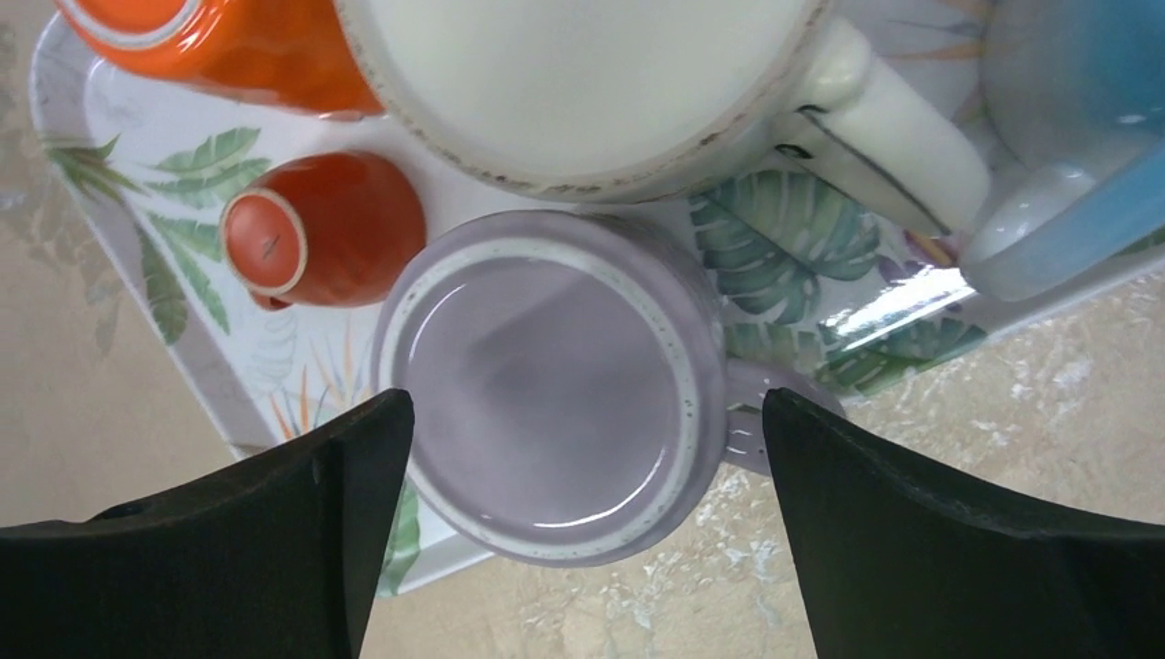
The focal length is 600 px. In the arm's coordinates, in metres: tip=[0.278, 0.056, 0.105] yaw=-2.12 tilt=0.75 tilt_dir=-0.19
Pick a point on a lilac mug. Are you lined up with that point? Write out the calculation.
Lilac mug: at (547, 346)
Spot straight below the gripper: (590, 397)
Offset right in the image ≈ -0.011 m
Offset up in the image ≈ 0.013 m
Image right, in the arm's axes = (cos(yaw), sin(yaw)) = (cos(-2.12), sin(-2.12)) = (-0.522, -0.853)
Image up, in the arm's axes = (-sin(yaw), cos(yaw)) = (0.853, -0.522)
Move = offset right × image right + offset up × image up = -0.011 × (-0.522, -0.853) + 0.013 × (0.853, -0.522) = (0.017, 0.003) m
Target = tip + move = (0.278, 0.056) + (0.017, 0.003) = (0.295, 0.059) m
Distance to move = √(0.017² + 0.003²) = 0.017 m
Lined up (within 0.02 m)? 0.017 < 0.02, so yes
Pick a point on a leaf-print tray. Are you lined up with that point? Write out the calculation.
Leaf-print tray: at (855, 308)
Spot straight below the gripper: (590, 397)
Offset right in the image ≈ 0.069 m
Offset up in the image ≈ 0.013 m
Image right, in the arm's axes = (cos(yaw), sin(yaw)) = (cos(-2.12), sin(-2.12)) = (-0.522, -0.853)
Image up, in the arm's axes = (-sin(yaw), cos(yaw)) = (0.853, -0.522)
Move = offset right × image right + offset up × image up = 0.069 × (-0.522, -0.853) + 0.013 × (0.853, -0.522) = (-0.025, -0.066) m
Target = tip + move = (0.278, 0.056) + (-0.025, -0.066) = (0.253, -0.010) m
Distance to move = √((-0.025)² + (-0.066)²) = 0.071 m
Lined up (within 0.02 m)? 0.071 ≥ 0.02, so no
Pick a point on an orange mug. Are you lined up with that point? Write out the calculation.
Orange mug: at (322, 227)
Spot straight below the gripper: (590, 397)
Offset right in the image ≈ -0.109 m
Offset up in the image ≈ 0.042 m
Image right, in the arm's axes = (cos(yaw), sin(yaw)) = (cos(-2.12), sin(-2.12)) = (-0.522, -0.853)
Image up, in the arm's axes = (-sin(yaw), cos(yaw)) = (0.853, -0.522)
Move = offset right × image right + offset up × image up = -0.109 × (-0.522, -0.853) + 0.042 × (0.853, -0.522) = (0.093, 0.071) m
Target = tip + move = (0.278, 0.056) + (0.093, 0.071) = (0.371, 0.127) m
Distance to move = √(0.093² + 0.071²) = 0.117 m
Lined up (within 0.02 m)? 0.117 ≥ 0.02, so no
